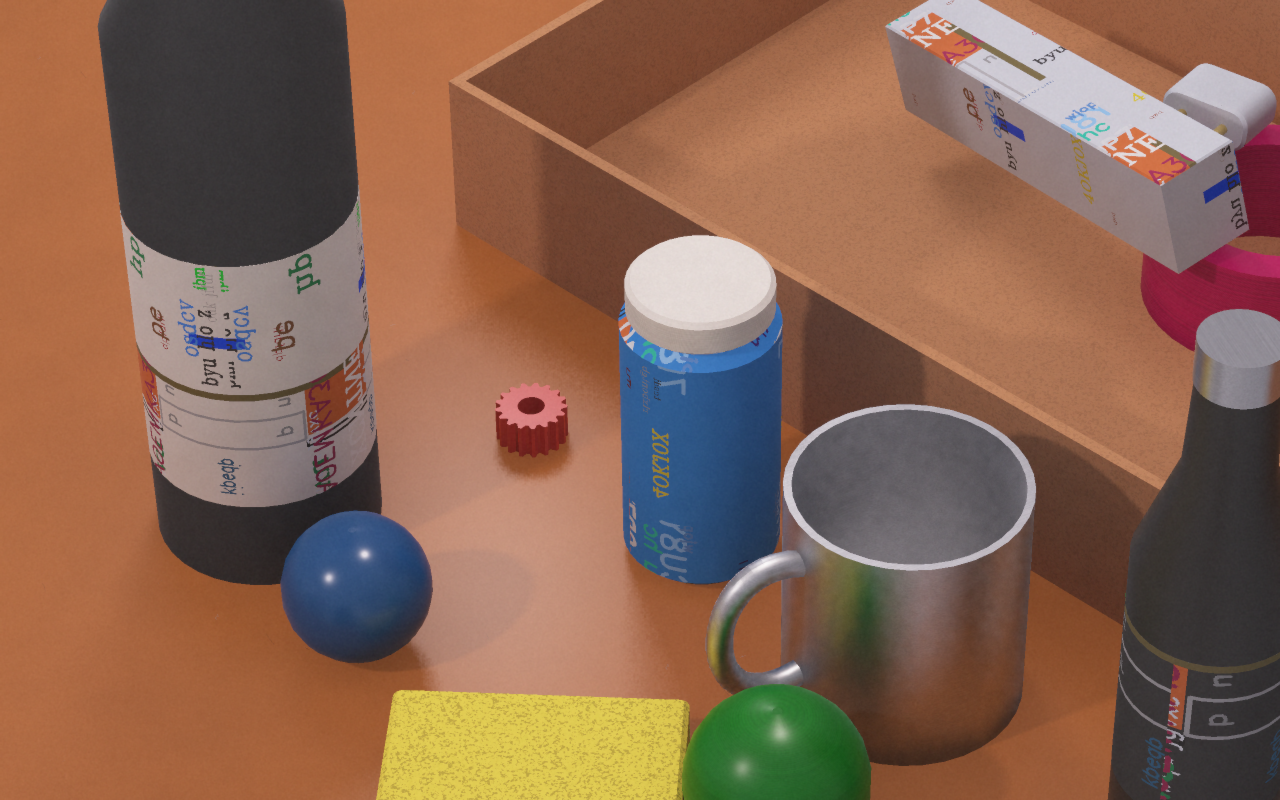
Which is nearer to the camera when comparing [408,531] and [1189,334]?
[408,531]

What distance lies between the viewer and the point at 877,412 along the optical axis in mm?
1441

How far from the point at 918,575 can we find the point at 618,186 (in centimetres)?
28.1

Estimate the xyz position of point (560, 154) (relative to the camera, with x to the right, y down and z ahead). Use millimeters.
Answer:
(-32, -100, 1609)

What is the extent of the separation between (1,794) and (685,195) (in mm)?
434

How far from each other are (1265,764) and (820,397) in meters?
0.286

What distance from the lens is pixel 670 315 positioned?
1431mm

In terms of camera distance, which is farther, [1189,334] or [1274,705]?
[1189,334]

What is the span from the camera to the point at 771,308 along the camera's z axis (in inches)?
56.85

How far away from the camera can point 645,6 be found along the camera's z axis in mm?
1710

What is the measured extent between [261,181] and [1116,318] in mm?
408

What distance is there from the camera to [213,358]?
56.89 inches

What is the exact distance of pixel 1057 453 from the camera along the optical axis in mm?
1470

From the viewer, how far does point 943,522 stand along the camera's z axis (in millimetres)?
1472

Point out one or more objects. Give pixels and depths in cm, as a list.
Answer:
- gear [531,420]: 156.6 cm
- plug [1224,102]: 162.6 cm

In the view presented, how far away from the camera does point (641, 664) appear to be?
1.479m

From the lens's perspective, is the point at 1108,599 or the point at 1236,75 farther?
the point at 1236,75

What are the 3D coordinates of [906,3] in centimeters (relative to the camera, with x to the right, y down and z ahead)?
(12.2, -18.2, 180.9)
